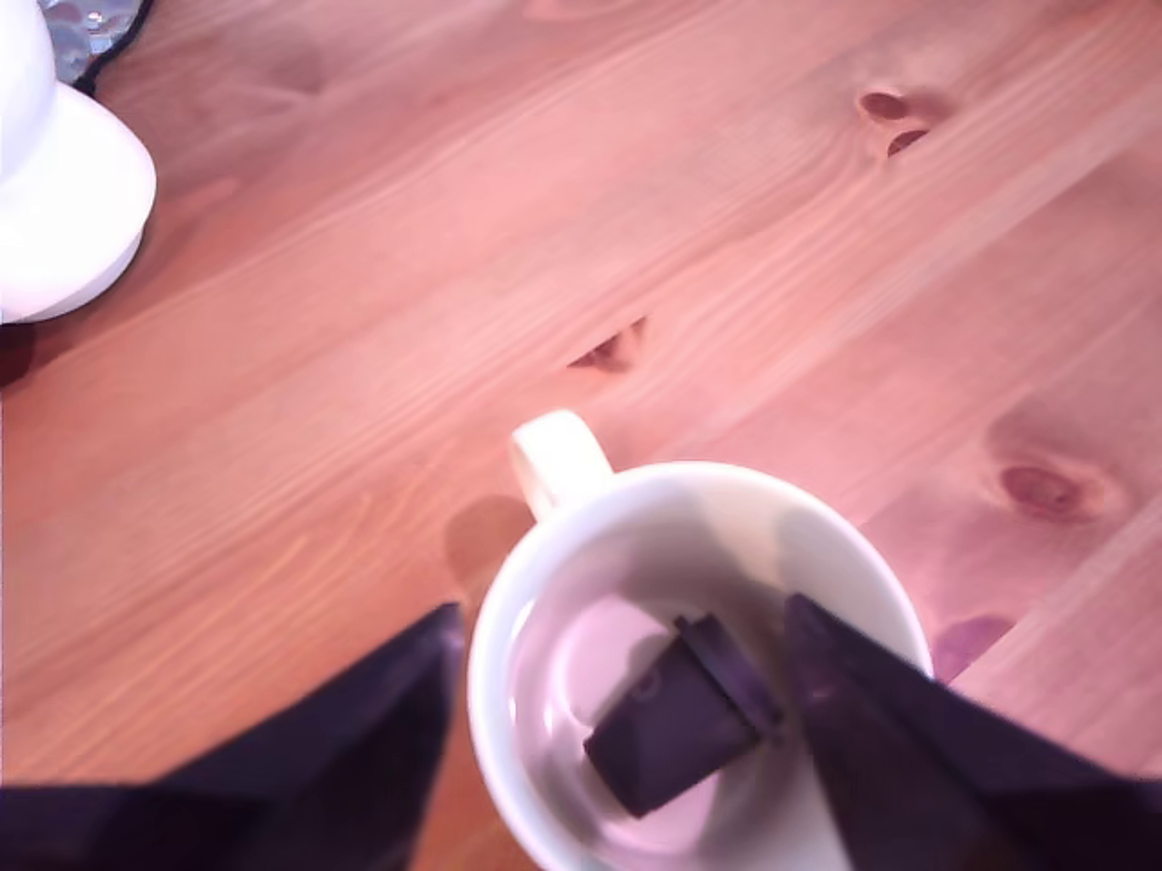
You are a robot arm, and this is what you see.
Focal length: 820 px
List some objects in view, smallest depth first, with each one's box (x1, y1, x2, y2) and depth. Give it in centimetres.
- black plastic part: [585, 615, 781, 817], 18.2 cm
- white mug: [468, 410, 931, 871], 20.0 cm
- white ceramic object: [0, 0, 156, 323], 23.4 cm

